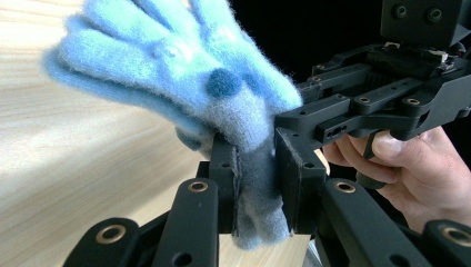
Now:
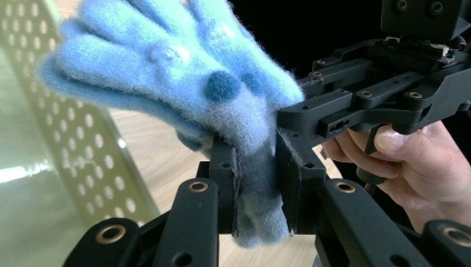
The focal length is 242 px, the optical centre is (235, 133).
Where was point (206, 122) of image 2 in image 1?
moved
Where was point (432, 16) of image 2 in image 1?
moved
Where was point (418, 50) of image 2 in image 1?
moved
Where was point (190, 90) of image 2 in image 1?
moved
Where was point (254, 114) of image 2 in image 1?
moved
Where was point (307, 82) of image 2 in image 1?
moved
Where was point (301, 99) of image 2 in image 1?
moved
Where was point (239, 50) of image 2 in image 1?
moved
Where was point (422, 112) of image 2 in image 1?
moved
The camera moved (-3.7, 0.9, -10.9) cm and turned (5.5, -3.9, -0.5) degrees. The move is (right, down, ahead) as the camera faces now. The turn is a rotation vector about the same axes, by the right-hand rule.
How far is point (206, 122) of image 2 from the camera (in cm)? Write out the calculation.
In image 1: it moved, so can't triangulate
Estimated depth ~ 8.4 cm
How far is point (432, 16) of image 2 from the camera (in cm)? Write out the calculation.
In image 1: it moved, so can't triangulate
Estimated depth ~ 14.1 cm
